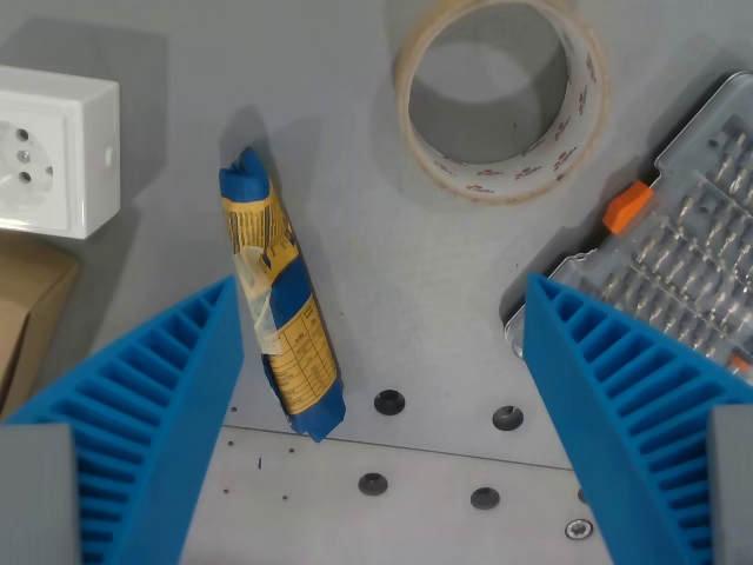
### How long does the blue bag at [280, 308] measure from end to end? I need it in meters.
Approx. 0.152 meters

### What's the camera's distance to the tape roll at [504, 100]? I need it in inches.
Approx. 13.3 inches

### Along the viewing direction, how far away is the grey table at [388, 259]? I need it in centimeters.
Approx. 37.3 centimeters

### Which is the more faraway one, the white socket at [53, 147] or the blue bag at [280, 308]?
The blue bag

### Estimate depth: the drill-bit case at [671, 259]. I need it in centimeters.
Approx. 35.6 centimeters

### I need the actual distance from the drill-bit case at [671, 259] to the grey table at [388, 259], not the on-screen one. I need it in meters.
Approx. 0.141 meters

